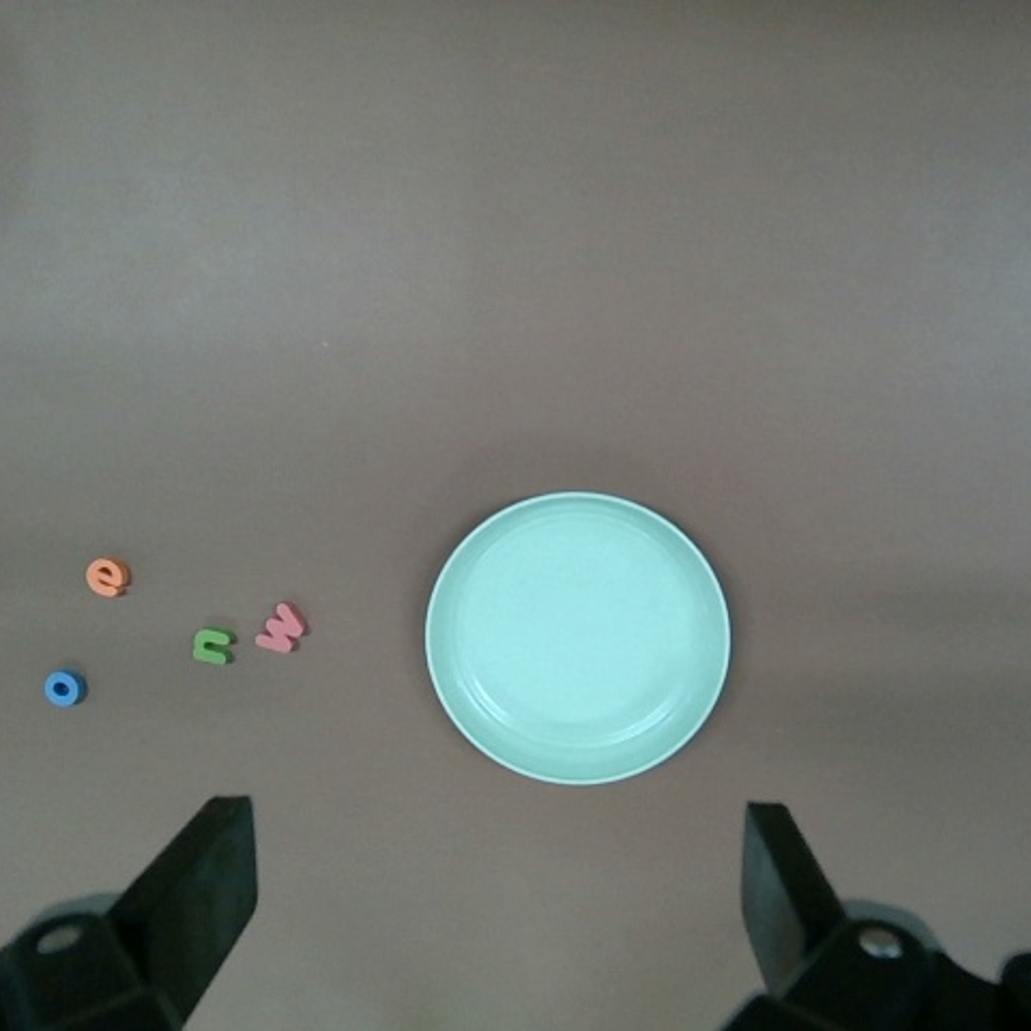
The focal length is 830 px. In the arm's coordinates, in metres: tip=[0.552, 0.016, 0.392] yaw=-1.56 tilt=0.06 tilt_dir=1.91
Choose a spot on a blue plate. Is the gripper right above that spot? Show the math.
Blue plate: at (578, 613)
Going straight down, the gripper lands at: (571, 530)
Offset right in the picture ≈ 0.004 m
Offset up in the picture ≈ -0.058 m
Picture right, in the arm's axes = (cos(yaw), sin(yaw)) = (cos(-1.56), sin(-1.56)) = (0.011, -1.000)
Picture up, in the arm's axes = (-sin(yaw), cos(yaw)) = (1.000, 0.011)
Move = offset right * picture right + offset up * picture up = 0.004 * (0.011, -1.000) + (-0.058) * (1.000, 0.011) = (-0.058, -0.005) m
New position = tip + move = (0.552, 0.016) + (-0.058, -0.005) = (0.494, 0.011) m
Distance to move = sqrt((-0.058)^2 + (-0.005)^2) = 0.058 m
Lined up (within 0.02 m)? 0.058 >= 0.02, so no
